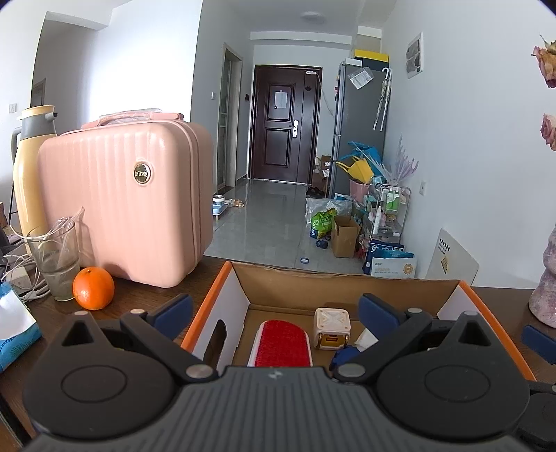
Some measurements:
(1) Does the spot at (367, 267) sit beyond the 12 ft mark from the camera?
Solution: no
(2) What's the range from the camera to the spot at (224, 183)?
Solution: Maybe 12.5 ft.
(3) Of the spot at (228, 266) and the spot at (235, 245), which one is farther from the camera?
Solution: It would be the spot at (235, 245).
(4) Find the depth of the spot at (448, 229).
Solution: Roughly 3.8 ft from the viewpoint.
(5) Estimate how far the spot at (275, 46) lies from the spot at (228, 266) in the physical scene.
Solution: Just about 15.2 ft.
